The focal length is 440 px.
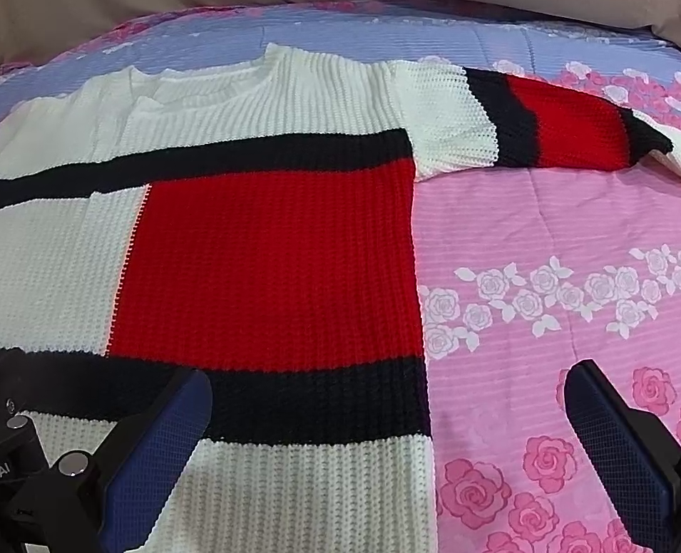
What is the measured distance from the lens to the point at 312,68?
0.44 metres

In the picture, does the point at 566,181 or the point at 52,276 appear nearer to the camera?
the point at 52,276

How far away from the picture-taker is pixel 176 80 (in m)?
0.46

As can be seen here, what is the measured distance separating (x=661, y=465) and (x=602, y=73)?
57.5 centimetres

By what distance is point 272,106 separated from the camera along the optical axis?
40.8 cm

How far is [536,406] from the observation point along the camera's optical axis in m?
0.24

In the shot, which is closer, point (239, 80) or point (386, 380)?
point (386, 380)

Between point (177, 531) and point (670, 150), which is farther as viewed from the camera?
point (670, 150)

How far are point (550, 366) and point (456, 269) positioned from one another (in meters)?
0.10

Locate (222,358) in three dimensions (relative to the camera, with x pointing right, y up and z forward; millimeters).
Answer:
(-73, -50, 260)

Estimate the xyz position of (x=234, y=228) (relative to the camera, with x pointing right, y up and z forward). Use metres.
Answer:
(-0.078, 0.034, 0.318)

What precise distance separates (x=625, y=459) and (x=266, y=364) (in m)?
0.21

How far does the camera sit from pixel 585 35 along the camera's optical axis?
0.52 m

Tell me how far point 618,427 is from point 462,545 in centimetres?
16.5

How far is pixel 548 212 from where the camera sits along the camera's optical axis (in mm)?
333

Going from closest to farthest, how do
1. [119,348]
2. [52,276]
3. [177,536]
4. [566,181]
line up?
[177,536], [119,348], [52,276], [566,181]

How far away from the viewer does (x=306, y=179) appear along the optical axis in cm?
34.6

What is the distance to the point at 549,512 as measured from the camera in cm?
20.2

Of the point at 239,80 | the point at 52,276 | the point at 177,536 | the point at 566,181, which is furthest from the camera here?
the point at 239,80

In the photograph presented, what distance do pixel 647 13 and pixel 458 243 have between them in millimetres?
555

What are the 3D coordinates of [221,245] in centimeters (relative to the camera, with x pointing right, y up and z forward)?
(-8.6, 2.1, 31.0)

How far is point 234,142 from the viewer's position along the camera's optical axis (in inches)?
14.90

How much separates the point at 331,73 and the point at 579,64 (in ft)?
1.10
